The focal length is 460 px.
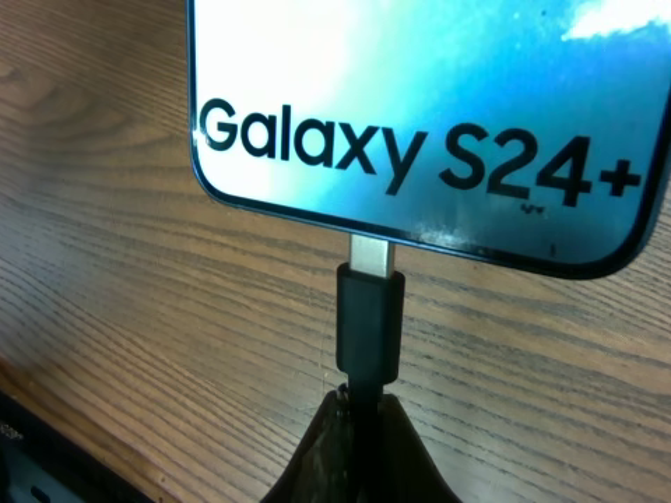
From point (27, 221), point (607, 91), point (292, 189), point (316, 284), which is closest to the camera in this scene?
point (607, 91)

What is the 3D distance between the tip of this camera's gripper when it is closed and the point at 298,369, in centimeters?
14.9

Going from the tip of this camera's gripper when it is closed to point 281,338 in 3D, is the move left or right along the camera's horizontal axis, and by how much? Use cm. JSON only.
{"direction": "left", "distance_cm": 3.6}

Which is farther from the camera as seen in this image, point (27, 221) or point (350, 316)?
point (27, 221)

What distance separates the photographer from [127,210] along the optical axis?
0.915 feet

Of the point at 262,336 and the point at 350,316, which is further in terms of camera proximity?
the point at 262,336

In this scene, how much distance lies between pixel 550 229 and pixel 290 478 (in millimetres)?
49

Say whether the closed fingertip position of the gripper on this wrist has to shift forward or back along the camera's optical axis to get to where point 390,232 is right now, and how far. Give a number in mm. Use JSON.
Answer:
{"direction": "back", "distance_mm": 25}

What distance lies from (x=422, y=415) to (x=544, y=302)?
3.08 inches

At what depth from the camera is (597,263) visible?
0.058 m

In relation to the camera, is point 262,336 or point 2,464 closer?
point 262,336

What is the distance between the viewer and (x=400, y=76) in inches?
2.47

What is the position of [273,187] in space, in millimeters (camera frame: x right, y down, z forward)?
(-10, -11, 78)

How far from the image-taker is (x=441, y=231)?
0.066 m

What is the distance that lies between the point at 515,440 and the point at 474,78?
18.7cm

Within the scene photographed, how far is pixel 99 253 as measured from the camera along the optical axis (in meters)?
0.289

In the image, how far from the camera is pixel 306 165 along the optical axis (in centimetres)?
7.3

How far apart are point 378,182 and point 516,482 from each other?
7.44 inches

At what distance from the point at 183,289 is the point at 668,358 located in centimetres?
24.1

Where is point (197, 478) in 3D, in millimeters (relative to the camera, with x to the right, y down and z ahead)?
(-78, 130, 267)

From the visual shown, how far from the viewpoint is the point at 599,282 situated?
7.17 inches

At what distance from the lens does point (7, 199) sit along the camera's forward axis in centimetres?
31.8

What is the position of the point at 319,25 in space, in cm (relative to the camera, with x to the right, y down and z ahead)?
(-0.2, -3.3, 6.6)

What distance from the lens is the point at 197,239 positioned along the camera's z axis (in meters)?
0.260

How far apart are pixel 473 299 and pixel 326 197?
148 mm

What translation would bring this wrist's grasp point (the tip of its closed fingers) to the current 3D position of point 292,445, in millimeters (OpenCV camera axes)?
(-30, 68, 147)

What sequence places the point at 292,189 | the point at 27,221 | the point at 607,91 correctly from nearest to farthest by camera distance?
the point at 607,91 < the point at 292,189 < the point at 27,221
